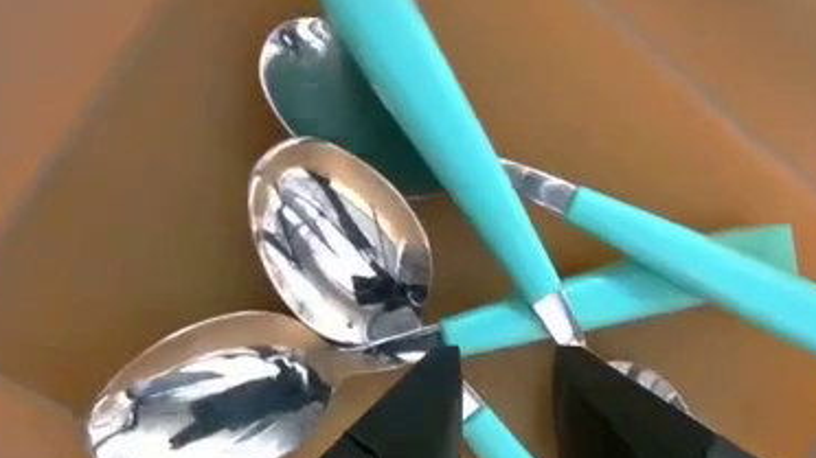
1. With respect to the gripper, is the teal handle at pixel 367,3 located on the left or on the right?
Left
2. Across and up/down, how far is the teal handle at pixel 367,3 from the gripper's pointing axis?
Left 0.029 metres and up 0.055 metres
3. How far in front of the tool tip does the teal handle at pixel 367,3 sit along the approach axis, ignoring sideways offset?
0.068 metres
